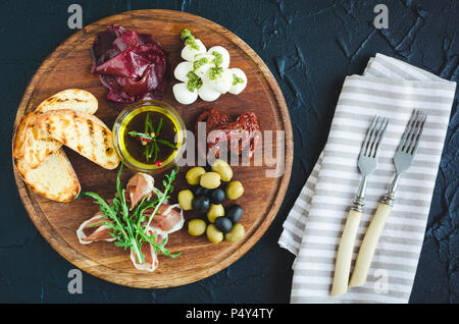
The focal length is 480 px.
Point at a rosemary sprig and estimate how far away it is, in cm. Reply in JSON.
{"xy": [151, 139], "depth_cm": 51.6}
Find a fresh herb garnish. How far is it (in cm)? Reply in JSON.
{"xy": [135, 218], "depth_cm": 53.0}
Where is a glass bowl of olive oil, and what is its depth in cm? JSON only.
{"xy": [149, 136], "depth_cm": 51.7}
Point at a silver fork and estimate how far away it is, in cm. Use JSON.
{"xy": [357, 204], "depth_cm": 52.8}
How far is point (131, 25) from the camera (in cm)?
54.0
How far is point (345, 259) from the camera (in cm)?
52.7
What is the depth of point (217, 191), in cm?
51.5
